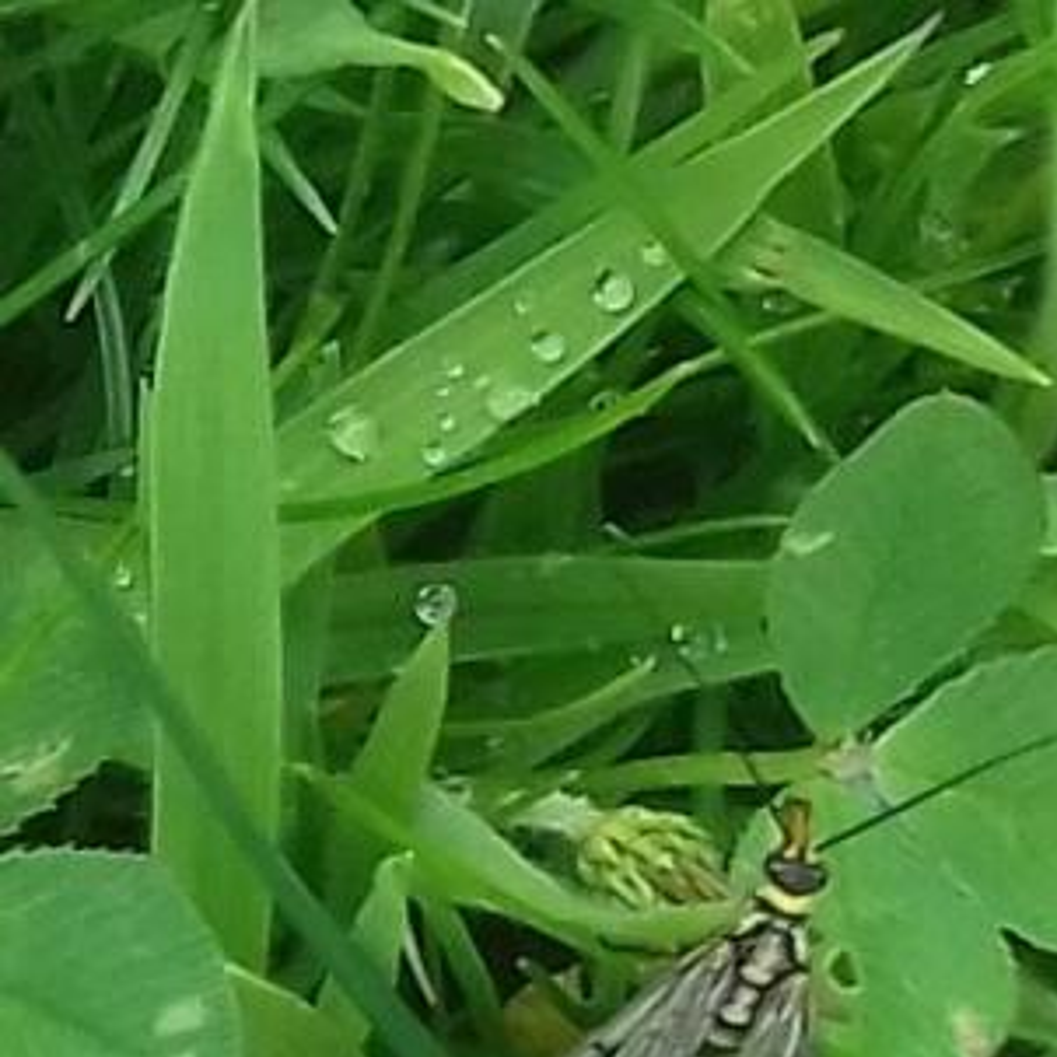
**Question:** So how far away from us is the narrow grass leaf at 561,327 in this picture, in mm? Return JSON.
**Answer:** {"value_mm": 154}

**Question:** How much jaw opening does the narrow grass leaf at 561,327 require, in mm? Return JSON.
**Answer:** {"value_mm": 4}

